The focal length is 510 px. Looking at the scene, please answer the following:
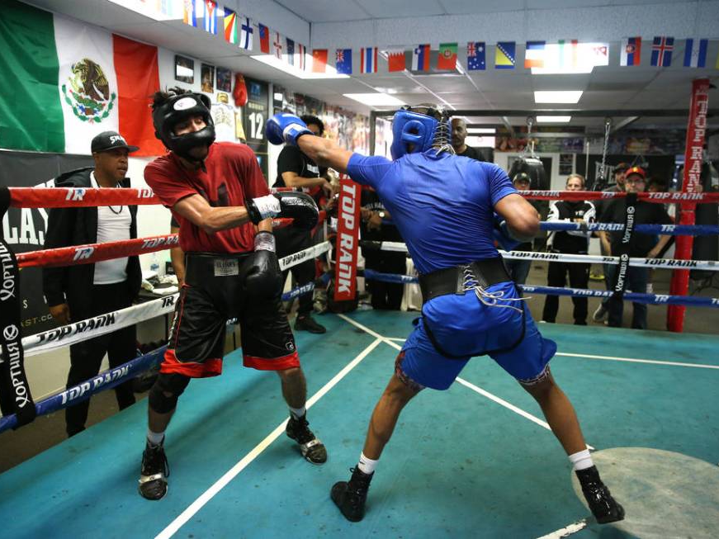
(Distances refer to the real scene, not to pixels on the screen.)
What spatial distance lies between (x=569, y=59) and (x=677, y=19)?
3.52 ft

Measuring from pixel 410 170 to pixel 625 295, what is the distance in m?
3.04

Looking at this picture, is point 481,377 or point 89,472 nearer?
point 89,472

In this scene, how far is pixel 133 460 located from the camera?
2254 mm

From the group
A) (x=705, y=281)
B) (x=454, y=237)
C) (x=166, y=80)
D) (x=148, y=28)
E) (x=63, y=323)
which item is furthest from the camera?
(x=705, y=281)

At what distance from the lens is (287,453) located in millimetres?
2338

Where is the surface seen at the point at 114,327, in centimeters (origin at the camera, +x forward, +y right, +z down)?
(226, -106, 25)

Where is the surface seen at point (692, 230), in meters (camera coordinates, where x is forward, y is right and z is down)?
(3.90, 2.58, -0.30)

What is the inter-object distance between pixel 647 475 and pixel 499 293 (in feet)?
3.85

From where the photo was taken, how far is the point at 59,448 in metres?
2.31

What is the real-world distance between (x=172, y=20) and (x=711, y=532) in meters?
5.57

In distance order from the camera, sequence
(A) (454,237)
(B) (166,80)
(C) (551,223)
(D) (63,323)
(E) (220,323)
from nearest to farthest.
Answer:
(A) (454,237) < (E) (220,323) < (D) (63,323) < (C) (551,223) < (B) (166,80)

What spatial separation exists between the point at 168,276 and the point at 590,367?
399 cm

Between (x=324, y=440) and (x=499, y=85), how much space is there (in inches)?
307

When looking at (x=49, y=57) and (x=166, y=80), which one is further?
(x=166, y=80)

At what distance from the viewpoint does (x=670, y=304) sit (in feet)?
14.7

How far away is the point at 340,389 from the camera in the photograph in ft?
9.97

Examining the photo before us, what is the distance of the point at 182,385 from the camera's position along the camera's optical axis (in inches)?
80.3

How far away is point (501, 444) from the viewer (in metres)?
2.40

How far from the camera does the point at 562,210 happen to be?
5.37 meters

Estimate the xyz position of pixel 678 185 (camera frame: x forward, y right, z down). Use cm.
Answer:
(1252, 793, -210)

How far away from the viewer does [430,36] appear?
5.83m

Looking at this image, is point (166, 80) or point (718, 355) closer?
point (718, 355)
